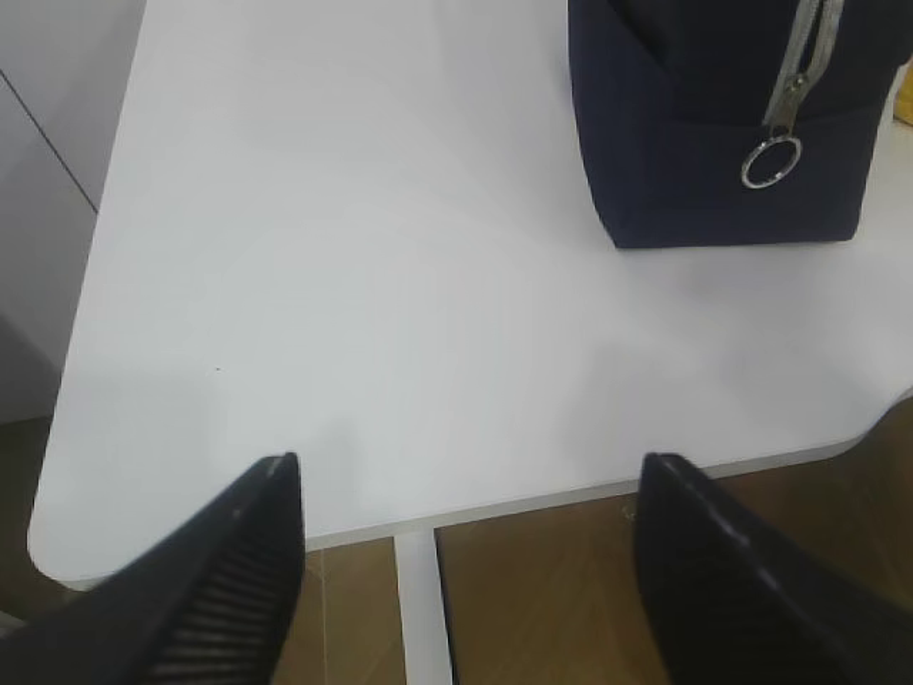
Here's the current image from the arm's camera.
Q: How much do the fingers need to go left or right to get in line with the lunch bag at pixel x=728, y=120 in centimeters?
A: right 11.7 centimeters
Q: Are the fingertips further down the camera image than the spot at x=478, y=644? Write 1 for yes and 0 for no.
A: 0
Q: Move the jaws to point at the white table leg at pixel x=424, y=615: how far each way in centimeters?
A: left 2.0 centimeters, then down 19.5 centimeters
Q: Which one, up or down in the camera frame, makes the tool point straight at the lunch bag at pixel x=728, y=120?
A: up
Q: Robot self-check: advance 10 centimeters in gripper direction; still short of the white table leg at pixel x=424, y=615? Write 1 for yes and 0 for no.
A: 1
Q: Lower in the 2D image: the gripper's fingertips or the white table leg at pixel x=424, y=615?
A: the white table leg at pixel x=424, y=615
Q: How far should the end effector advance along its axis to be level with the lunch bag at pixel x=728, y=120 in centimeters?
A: 22.6 centimeters
